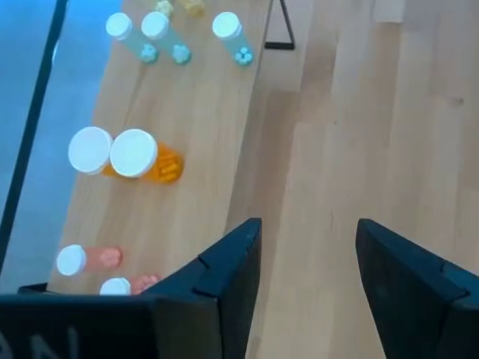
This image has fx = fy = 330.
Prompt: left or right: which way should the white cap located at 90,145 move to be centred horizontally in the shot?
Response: Right

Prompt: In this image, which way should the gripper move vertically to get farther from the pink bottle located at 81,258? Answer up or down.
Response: Up

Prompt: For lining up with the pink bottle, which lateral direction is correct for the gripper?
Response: Left

